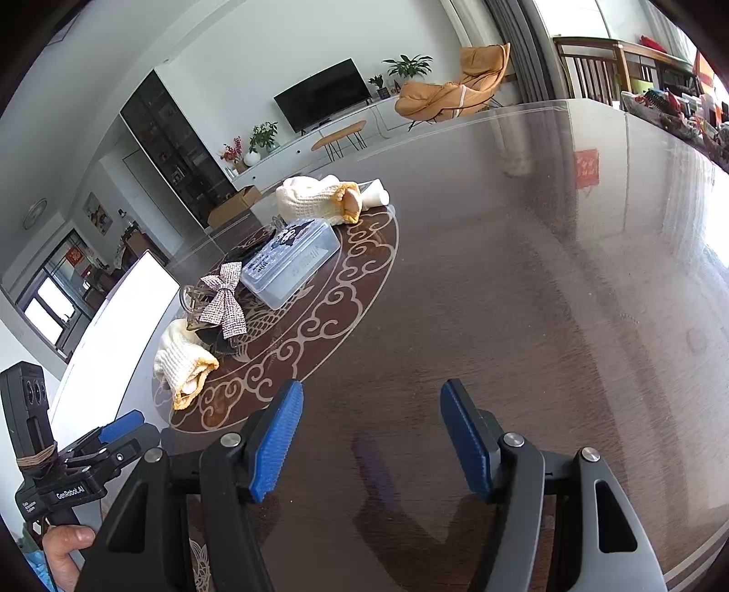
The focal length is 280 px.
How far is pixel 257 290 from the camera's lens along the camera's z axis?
0.225 metres

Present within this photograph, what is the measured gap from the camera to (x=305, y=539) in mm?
104

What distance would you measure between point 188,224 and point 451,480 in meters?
5.041

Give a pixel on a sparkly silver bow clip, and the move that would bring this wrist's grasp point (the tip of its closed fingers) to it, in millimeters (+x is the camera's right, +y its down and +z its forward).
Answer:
[228, 296], offset (-122, -50, 90)

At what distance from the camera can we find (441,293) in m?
0.174

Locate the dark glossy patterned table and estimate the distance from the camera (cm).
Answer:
[524, 283], 15.0 cm

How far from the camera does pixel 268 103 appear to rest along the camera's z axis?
2.169m

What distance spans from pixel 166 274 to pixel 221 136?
3025mm

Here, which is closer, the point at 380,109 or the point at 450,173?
the point at 450,173

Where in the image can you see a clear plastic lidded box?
(292, 262)

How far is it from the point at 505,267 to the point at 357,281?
4.35 inches

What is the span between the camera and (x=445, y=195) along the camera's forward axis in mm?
251

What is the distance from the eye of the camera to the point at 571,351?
11.2 cm

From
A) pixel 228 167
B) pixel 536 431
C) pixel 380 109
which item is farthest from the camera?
pixel 228 167

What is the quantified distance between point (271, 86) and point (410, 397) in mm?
3174

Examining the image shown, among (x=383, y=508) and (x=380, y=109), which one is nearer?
(x=383, y=508)

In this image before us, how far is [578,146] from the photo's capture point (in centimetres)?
22.1

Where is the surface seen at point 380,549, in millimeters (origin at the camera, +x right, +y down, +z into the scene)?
(5, 104, 91)

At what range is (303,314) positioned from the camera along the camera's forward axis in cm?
21.9

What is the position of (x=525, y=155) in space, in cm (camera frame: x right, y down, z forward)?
(17.8, -17.9, 24.7)
